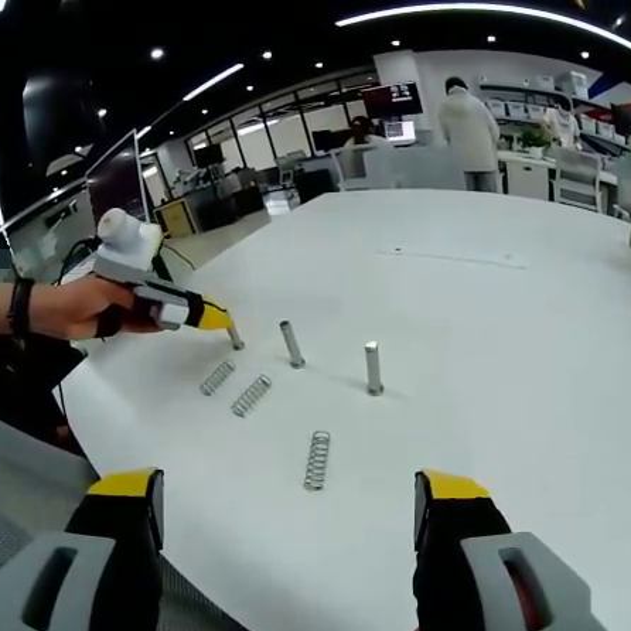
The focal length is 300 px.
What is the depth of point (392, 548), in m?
0.165
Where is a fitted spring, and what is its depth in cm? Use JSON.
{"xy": [317, 463], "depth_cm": 24.1}
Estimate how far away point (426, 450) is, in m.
0.218
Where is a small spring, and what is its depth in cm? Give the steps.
Location: (248, 399)
Edge pixels: (235, 413), (270, 378)
Size in pixels = sqrt((270 - 235)^2 + (413 - 378)^2) = 49 px
Physical size: about 5.6 cm
Distance from the camera = focal length * physical size / size in pixels = 300 * 5.6 / 49 = 34.3 cm
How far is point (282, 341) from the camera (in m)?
0.396
